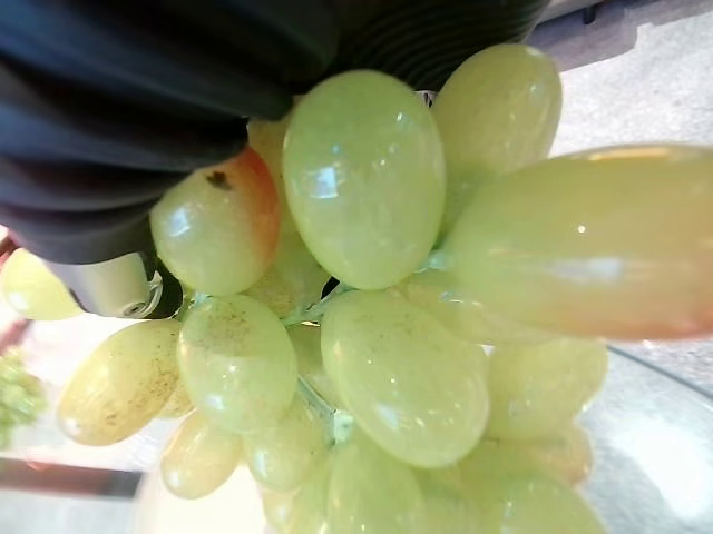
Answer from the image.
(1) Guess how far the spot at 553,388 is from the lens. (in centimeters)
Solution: 7.8cm
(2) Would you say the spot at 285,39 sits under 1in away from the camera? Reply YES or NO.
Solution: NO
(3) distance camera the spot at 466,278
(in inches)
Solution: 2.5in
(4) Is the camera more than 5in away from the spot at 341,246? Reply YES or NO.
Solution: NO
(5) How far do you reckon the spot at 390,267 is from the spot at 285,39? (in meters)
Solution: 0.040m
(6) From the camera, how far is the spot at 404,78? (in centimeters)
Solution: 7.3cm
